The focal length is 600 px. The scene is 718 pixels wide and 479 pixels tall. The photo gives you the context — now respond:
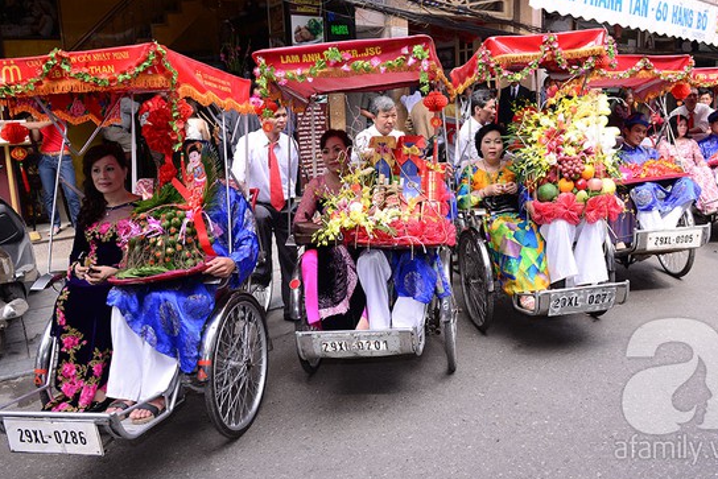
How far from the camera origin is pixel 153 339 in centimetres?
319

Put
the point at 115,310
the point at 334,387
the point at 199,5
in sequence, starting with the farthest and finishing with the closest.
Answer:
the point at 199,5
the point at 334,387
the point at 115,310

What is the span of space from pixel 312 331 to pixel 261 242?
1871mm

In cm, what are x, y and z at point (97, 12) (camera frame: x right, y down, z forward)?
(-414, -359, 951)

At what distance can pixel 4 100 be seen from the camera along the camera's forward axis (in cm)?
334

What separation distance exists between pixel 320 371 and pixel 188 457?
1.28m

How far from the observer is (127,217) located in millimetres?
3651

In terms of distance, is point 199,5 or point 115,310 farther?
point 199,5

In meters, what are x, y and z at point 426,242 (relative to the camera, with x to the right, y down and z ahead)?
(0.43, 0.02, 3.80)

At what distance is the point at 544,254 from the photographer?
15.2 feet

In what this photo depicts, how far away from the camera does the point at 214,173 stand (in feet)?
12.4

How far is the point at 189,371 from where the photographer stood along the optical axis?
3213mm

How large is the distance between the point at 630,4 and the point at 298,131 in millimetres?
5978

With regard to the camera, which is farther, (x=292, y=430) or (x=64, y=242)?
(x=64, y=242)

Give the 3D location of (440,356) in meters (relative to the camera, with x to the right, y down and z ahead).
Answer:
(0.62, 0.89, 4.55)

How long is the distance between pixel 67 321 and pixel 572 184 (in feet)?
11.8

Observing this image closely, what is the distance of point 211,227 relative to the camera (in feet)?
12.1

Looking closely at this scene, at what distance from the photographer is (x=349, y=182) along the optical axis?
14.1 feet

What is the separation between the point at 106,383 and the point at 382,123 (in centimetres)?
275

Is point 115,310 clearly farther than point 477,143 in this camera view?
No

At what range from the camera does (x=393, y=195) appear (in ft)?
13.5

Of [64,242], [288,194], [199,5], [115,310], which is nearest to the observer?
[115,310]

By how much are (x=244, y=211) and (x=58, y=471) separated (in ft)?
5.84
